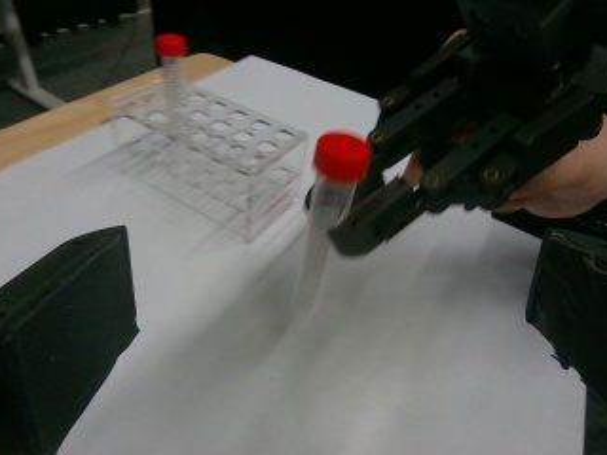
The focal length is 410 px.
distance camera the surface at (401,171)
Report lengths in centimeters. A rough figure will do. 45
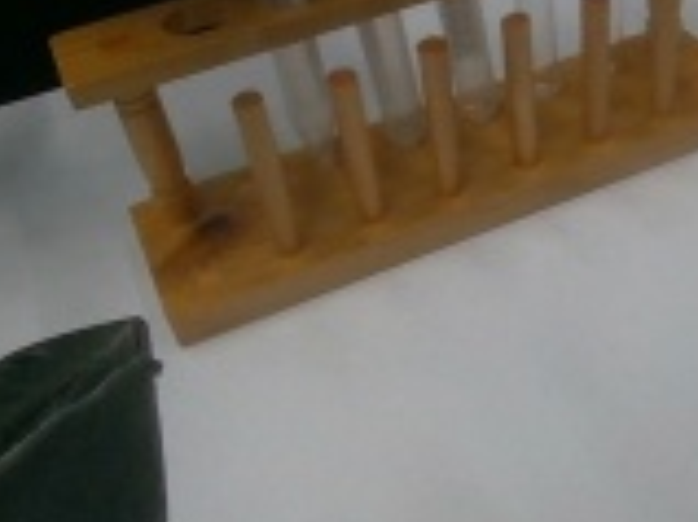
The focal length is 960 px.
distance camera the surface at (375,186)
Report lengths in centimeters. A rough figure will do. 33
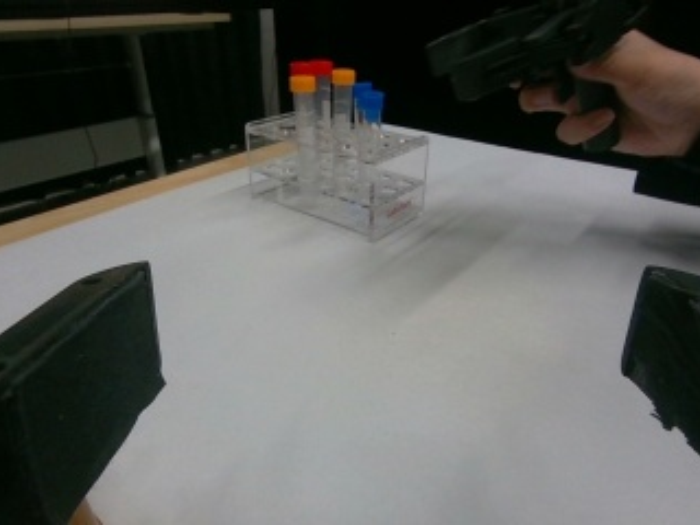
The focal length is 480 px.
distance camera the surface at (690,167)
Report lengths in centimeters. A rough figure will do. 36
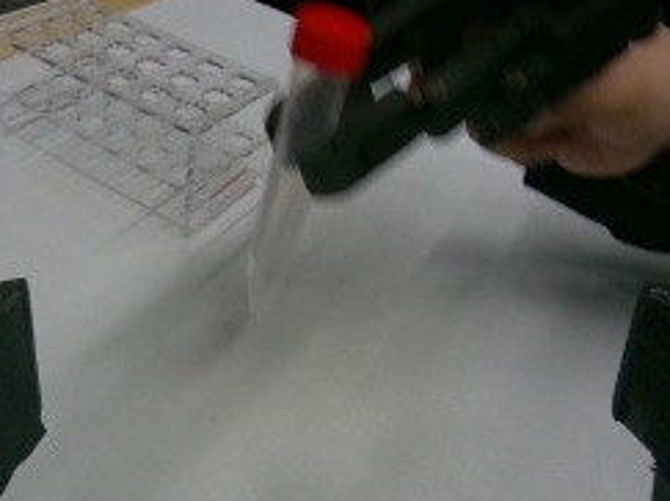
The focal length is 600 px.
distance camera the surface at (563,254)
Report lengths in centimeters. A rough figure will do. 41
